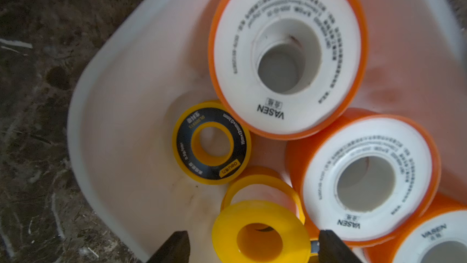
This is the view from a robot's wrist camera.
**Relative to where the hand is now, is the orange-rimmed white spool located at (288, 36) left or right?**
That's right.

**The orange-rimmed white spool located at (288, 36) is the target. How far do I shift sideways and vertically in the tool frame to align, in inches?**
Move 0.7 inches right and 3.5 inches up.

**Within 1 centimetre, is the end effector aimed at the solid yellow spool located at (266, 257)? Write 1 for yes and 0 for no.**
0

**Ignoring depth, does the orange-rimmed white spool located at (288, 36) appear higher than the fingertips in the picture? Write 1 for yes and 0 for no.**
1.

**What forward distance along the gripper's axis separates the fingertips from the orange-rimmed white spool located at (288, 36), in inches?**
Estimated 1.5 inches.

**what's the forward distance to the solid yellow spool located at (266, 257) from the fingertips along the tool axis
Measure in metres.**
Close to 0.006 metres.

